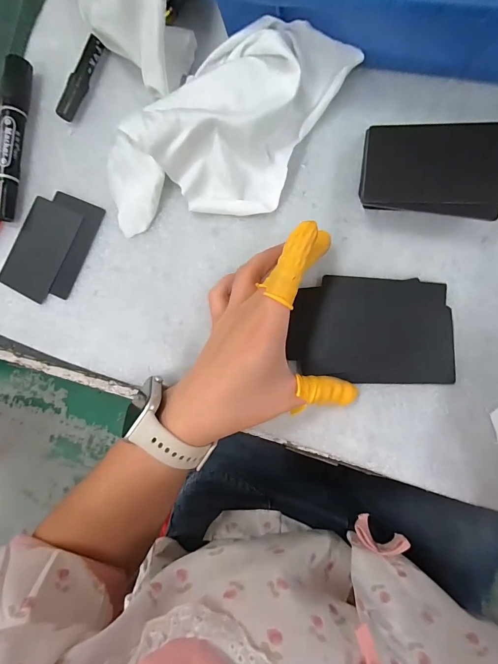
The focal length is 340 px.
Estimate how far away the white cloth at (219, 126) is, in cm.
25.8
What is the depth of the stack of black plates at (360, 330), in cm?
24.8
